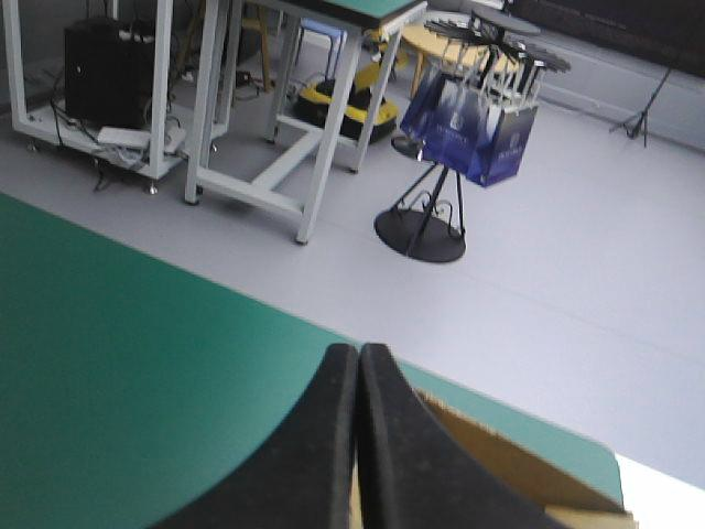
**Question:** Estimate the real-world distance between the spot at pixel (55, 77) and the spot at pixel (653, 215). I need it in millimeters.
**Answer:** 3870 mm.

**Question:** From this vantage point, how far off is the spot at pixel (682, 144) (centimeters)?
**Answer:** 545.6 cm.

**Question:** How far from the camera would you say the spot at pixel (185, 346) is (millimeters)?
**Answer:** 793 mm.

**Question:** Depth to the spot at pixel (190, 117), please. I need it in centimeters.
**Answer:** 309.9 cm.

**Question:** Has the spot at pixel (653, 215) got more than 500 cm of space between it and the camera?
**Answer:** No.

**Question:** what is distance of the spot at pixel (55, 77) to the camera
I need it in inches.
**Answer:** 119.8 in.

